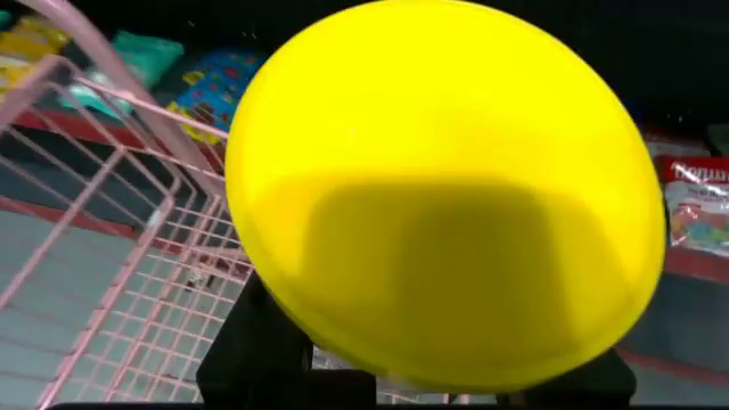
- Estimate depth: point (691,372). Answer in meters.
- 0.95 meters
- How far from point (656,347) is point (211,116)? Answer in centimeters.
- 118 centimeters
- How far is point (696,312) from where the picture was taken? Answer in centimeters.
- 98 centimeters
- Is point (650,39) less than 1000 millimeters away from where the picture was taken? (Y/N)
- Y
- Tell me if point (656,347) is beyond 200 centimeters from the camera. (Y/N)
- N
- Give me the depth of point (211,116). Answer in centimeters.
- 64 centimeters
